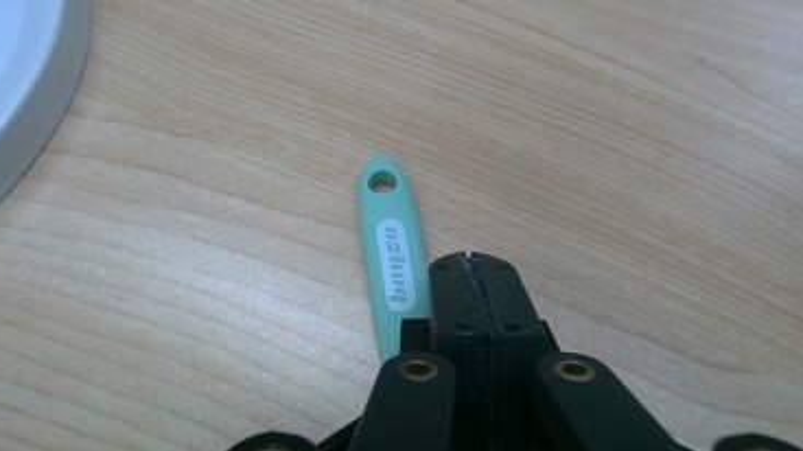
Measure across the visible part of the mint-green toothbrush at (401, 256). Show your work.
Physical size ≈ 1.4 cm
Endpoints: (367, 261), (423, 253)
Size in the image = √((423 - 367)² + (261 - 253)²) = 57 px
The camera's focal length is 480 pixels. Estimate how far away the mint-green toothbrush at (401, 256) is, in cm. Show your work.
Depth = focal length × physical size / size in the image = 480 × 1.4 / 57 = 11.8 cm
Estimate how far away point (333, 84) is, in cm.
14.7
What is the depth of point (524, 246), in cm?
12.5
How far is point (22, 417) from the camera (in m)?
0.106
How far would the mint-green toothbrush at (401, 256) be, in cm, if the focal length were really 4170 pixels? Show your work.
Depth = focal length × physical size / size in the image = 4170 × 1.4 / 57 = 102.4 cm
